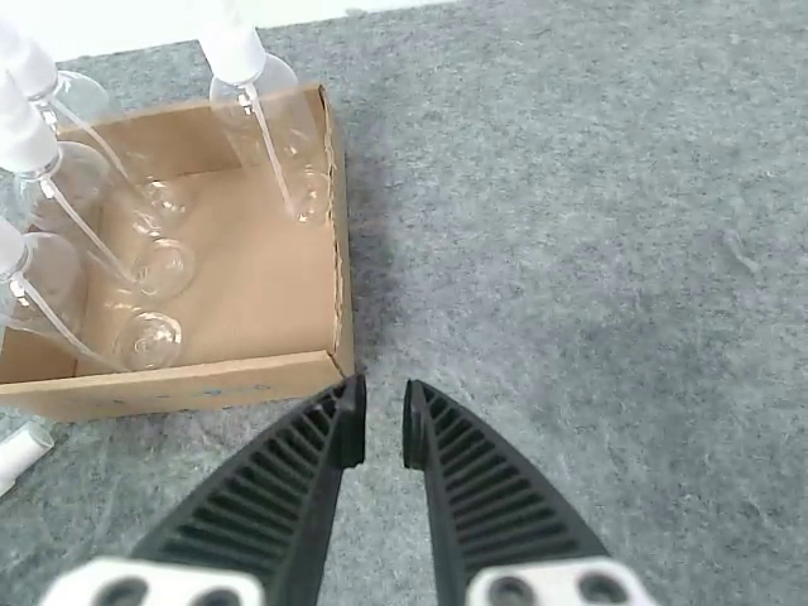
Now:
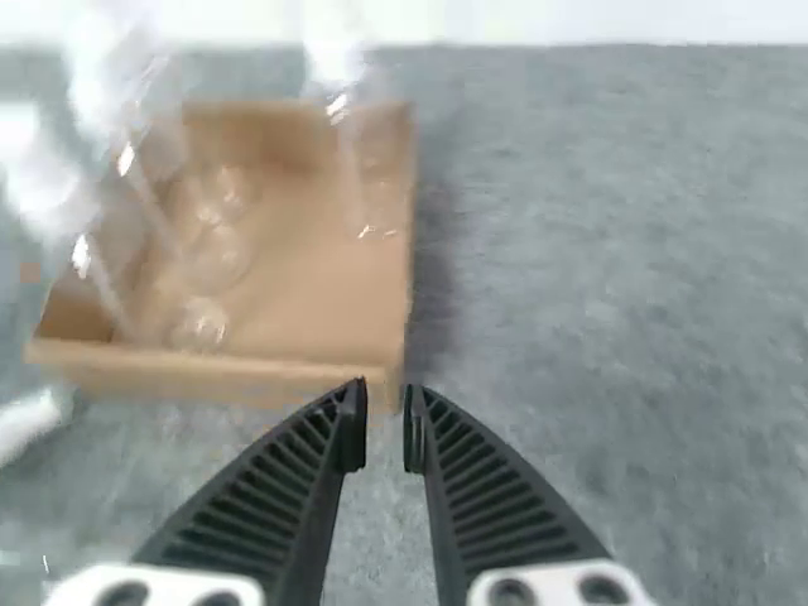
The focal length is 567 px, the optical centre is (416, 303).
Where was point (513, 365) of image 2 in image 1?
[459, 325]
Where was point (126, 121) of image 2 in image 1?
[35, 160]
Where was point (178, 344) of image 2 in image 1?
[139, 359]
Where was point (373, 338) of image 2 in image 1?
[323, 322]
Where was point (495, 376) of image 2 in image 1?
[443, 339]
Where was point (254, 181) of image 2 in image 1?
[186, 186]
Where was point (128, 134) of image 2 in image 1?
[39, 171]
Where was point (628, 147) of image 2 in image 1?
[545, 91]
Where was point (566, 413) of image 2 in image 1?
[513, 362]
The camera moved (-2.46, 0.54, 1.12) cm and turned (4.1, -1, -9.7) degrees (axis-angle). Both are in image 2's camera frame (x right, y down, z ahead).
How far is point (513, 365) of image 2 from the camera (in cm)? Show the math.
Same point in image 1: (459, 325)
Lens distortion: small
With the camera's turn undone = (459, 325) rotated by (-4.1, 1, 9.7) degrees = (461, 374)
Disparity in x = 461 − 513 = -52 px
Pixels from centre = 461 − 416 = 45 px
Depth = (focal length × move right − pixels from centre × move ahead) ÷ disparity = (567 × (-2.46) − 45 × 1.12) ÷ (-52) = (-1394.82 − 50.4) ÷ (-52) = -1445.22 ÷ (-52) = 27.8 cm
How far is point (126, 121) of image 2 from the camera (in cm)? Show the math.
Same point in image 1: (35, 160)
Lens distortion: small
With the camera's turn undone = (35, 160) rotated by (-4.1, 1, 9.7) degrees = (81, 145)
Disparity in x = 81 − 126 = -45 px
Pixels from centre = 81 − 416 = -335 px
Depth = (focal length × move right − pixels from centre × move ahead) ÷ disparity = (567 × (-2.46) − (-335) × 1.12) ÷ (-45) = (-1394.82 − (-375.2)) ÷ (-45) = -1019.62 ÷ (-45) = 22.7 cm
